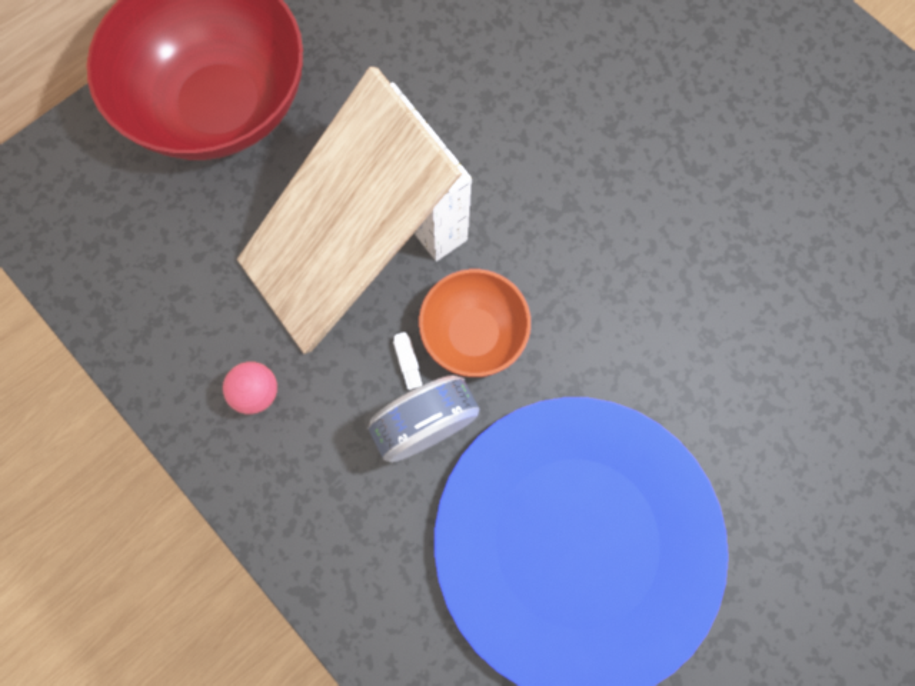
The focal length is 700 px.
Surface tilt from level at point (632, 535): 0 degrees
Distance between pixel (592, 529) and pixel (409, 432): 18 cm
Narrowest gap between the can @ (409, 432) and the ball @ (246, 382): 9 cm
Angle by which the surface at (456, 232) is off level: 90 degrees
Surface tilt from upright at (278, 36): 33 degrees
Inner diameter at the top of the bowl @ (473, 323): 9 cm
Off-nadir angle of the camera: 14 degrees
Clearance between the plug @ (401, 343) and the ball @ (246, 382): 10 cm
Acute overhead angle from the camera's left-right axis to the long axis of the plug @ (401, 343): 73 degrees
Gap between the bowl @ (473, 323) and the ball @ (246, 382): 13 cm
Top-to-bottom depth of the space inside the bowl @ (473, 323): 3 cm
